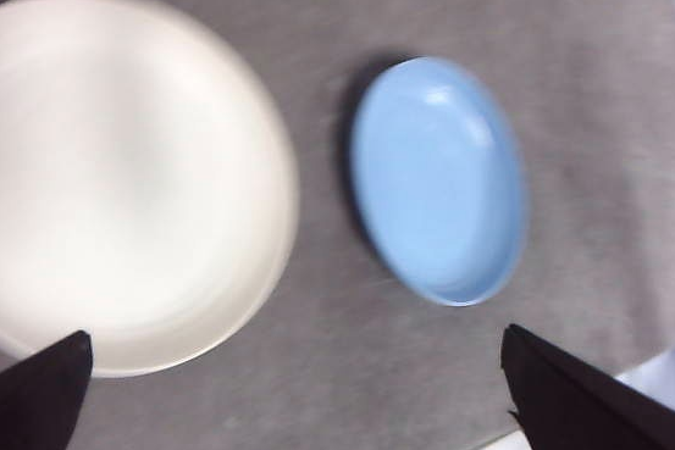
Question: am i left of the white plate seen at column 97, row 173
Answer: no

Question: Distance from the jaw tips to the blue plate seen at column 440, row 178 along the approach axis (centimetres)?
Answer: ~34.0 cm

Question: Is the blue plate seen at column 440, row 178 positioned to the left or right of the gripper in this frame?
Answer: right

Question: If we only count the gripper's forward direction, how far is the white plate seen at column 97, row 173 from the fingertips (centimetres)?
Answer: ~18.7 cm

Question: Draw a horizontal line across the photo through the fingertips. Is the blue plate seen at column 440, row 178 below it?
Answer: no

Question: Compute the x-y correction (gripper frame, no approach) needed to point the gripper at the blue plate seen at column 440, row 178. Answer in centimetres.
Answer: right by 11.7 cm / down by 6.7 cm

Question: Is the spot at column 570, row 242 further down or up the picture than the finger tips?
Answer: up

